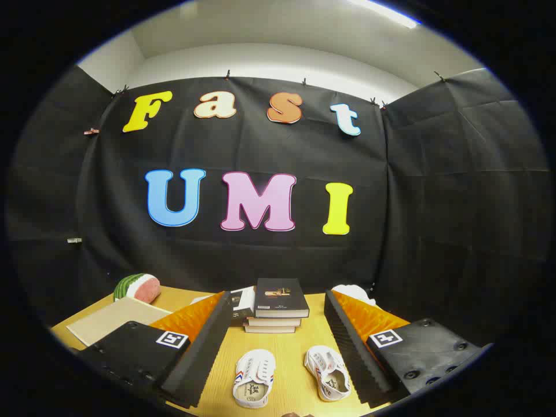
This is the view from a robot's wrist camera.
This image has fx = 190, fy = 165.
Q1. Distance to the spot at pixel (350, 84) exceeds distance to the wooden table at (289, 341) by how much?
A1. 632mm

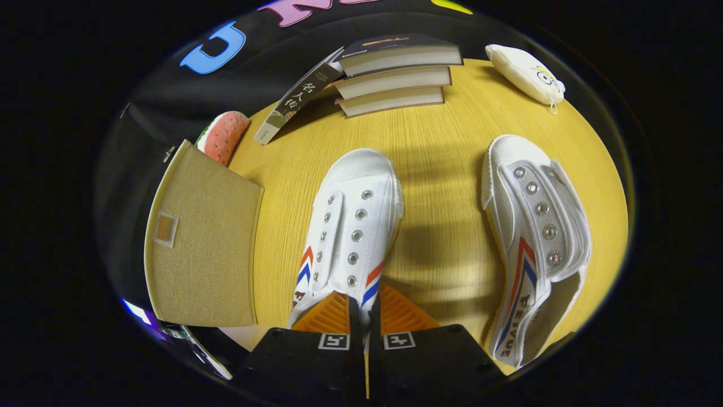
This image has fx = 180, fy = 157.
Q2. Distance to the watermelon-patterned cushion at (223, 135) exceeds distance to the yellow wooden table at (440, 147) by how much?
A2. 178mm

